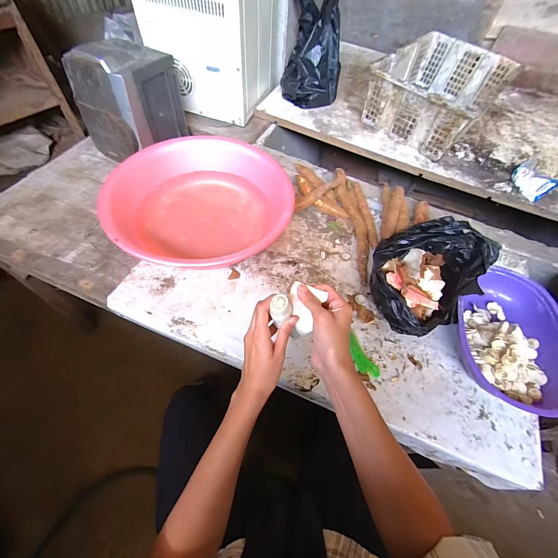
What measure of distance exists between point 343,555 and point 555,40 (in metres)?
1.720

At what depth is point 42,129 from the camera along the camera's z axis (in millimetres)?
1711

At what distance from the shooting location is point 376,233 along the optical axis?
75.6cm

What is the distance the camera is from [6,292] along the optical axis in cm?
117.5

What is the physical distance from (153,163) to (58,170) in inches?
12.80

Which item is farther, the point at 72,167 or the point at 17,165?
the point at 17,165

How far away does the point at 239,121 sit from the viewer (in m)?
0.883

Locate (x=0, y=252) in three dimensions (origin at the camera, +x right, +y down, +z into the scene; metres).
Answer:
(-0.641, -0.060, 0.636)

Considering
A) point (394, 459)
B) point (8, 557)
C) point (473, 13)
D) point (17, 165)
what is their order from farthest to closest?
point (17, 165), point (473, 13), point (8, 557), point (394, 459)

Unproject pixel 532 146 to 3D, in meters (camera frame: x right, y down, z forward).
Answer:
(0.894, -0.468, 0.972)

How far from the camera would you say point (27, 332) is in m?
1.156

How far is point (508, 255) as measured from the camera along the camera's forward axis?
0.737m

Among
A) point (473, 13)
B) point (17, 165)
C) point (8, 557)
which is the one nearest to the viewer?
point (8, 557)

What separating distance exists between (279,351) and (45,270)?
23.61 inches

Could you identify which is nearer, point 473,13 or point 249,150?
point 249,150

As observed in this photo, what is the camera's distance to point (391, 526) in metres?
0.283

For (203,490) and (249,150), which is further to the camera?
(249,150)

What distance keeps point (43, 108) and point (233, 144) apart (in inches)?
60.26

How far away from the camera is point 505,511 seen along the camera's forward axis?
2.997 ft

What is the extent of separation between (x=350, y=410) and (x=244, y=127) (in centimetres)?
89.0

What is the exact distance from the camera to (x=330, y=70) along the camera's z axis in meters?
0.918

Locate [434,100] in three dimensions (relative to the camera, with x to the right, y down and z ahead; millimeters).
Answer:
(429, -494, 765)

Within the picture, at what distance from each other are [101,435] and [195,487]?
2.904 ft
